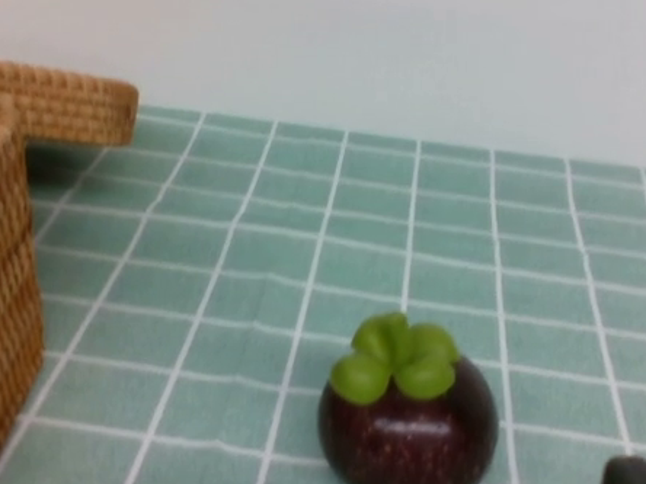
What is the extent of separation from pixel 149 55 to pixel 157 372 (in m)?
0.273

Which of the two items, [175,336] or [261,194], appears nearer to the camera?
[175,336]

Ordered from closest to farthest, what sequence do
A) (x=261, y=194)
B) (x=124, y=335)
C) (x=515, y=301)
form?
(x=124, y=335) → (x=515, y=301) → (x=261, y=194)

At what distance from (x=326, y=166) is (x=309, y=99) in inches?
2.27

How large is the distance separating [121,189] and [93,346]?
0.461 feet

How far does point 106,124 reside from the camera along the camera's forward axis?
42.6 centimetres

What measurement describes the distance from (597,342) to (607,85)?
0.201 m

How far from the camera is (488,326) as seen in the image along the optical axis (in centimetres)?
42.8

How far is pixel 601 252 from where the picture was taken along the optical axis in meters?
0.497

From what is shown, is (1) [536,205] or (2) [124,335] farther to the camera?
(1) [536,205]

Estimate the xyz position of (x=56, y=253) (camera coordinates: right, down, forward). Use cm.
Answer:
(-13.5, 0.6, 44.6)

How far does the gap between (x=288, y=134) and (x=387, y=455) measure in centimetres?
32.2

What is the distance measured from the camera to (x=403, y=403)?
0.976ft

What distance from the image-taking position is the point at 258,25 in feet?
1.835

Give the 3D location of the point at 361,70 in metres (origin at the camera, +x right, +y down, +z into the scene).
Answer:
(0.025, -0.109, 0.569)

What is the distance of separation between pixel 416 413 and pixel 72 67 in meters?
0.394

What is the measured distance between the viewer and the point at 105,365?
1.237ft

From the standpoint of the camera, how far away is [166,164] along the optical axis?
53.3cm

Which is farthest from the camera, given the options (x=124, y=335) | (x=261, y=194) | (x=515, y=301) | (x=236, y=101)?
(x=236, y=101)

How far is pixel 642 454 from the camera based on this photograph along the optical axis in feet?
1.185

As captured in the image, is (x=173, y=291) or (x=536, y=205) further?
(x=536, y=205)

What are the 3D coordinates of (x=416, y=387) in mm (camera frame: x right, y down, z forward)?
(32, 49, 297)

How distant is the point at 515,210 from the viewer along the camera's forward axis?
52.9 centimetres
